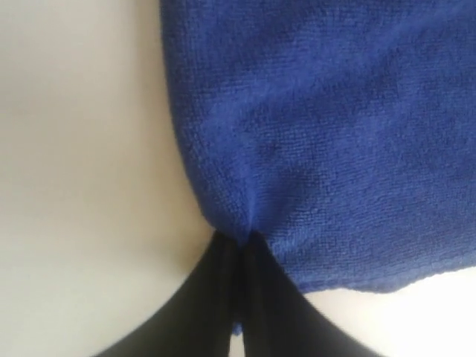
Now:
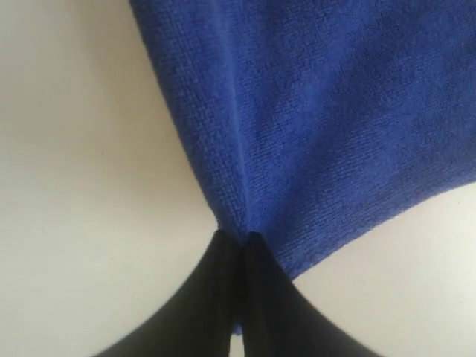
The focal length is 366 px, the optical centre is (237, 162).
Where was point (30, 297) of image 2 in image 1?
out of view
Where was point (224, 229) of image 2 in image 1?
on the gripper
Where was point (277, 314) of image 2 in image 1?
on the gripper
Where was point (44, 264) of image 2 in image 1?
out of view
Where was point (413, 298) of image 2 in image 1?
out of view
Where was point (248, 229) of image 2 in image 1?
on the gripper
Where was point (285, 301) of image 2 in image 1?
on the gripper
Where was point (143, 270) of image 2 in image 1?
out of view
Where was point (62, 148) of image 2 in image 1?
out of view
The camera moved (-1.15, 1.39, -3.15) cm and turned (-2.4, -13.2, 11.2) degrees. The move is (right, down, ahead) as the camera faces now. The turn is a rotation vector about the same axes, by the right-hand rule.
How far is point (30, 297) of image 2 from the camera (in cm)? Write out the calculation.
Match in image 1: out of view, so can't triangulate
Depth by eye ~ 16.1 cm
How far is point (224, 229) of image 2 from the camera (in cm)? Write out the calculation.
Match in image 1: it moves with the camera, so can't triangulate
Depth by eye ~ 11.5 cm
